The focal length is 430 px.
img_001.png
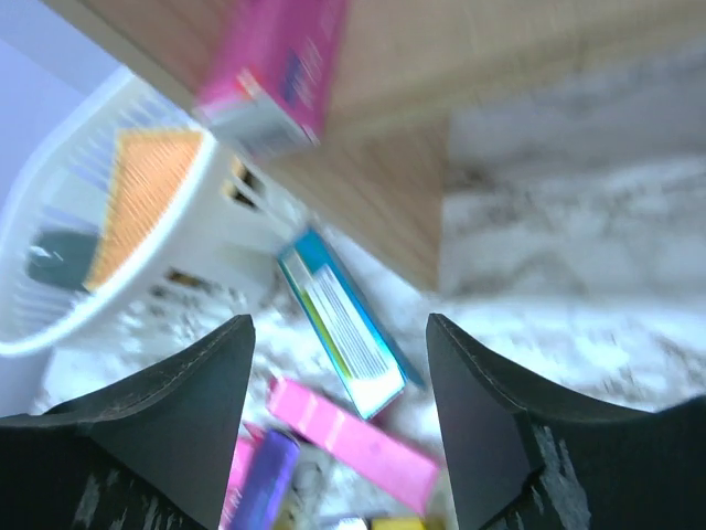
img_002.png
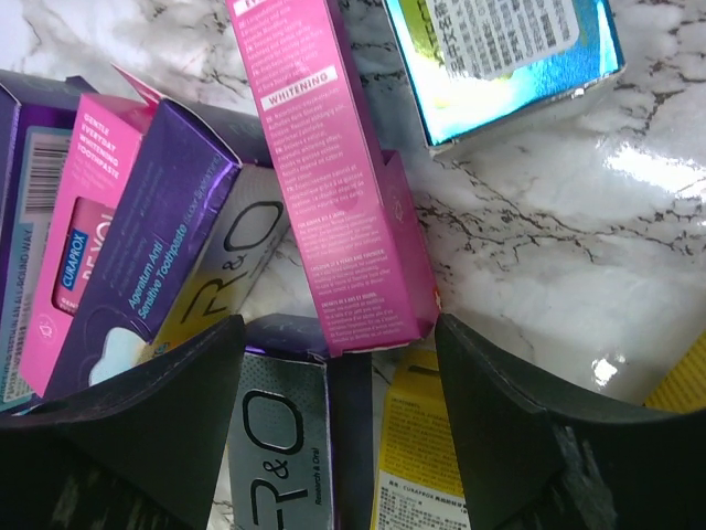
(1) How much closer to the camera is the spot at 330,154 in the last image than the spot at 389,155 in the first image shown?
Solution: 18.1 centimeters.
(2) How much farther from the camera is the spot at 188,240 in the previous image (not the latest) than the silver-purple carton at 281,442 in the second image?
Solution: 19.2 centimeters.
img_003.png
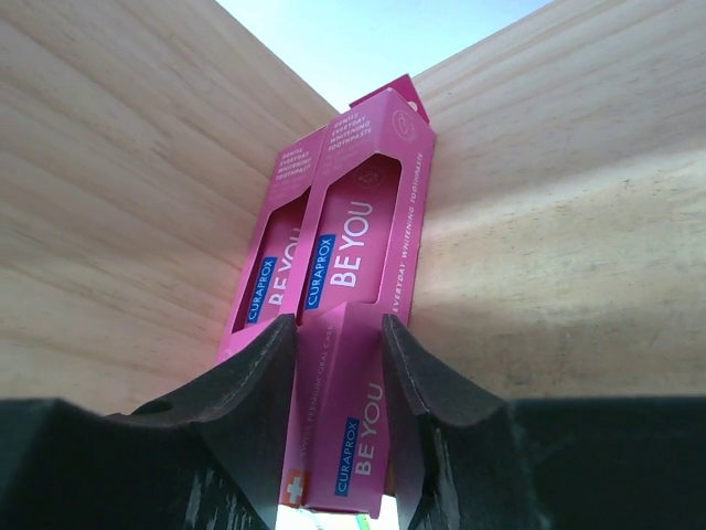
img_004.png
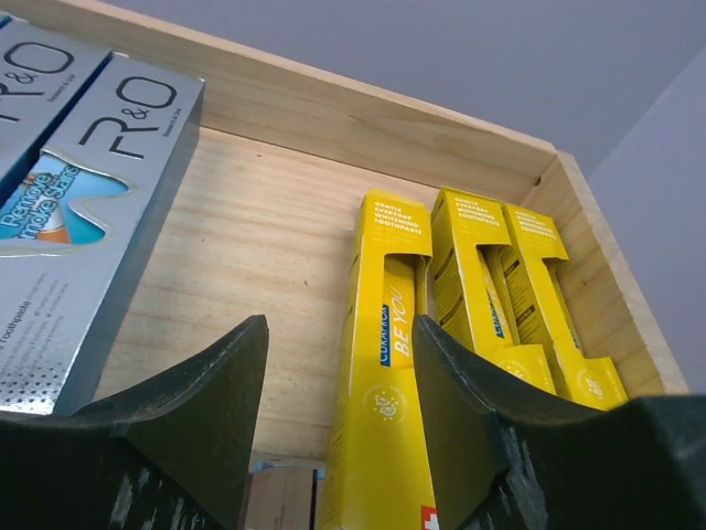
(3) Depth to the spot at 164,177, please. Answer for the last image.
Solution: 19.3 centimeters.
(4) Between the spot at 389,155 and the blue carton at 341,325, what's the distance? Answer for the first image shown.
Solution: 14.0 centimeters.
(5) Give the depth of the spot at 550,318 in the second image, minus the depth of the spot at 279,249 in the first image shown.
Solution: -28.3 centimeters.
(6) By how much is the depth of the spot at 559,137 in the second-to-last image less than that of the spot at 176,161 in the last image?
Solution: 6.2 centimeters.
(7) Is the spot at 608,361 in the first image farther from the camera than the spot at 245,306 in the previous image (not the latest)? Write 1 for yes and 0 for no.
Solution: 1
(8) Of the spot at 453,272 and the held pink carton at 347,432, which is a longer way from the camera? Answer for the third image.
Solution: The spot at 453,272.
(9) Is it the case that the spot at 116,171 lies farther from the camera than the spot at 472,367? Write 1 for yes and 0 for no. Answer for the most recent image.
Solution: 1
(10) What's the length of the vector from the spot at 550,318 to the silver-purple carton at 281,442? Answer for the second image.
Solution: 10.5 centimeters.
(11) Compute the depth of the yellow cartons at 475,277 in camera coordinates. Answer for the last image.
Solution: 21.0 centimeters.
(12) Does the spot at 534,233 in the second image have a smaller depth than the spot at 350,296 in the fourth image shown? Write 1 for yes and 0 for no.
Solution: 1
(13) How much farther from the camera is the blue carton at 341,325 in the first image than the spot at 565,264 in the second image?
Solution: 20.7 centimeters.
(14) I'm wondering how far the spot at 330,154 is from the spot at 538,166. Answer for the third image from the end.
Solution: 7.0 centimeters.
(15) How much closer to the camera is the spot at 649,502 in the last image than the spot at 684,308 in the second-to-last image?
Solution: 7.2 centimeters.
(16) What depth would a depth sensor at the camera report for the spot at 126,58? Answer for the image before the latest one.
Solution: 17.4 centimeters.
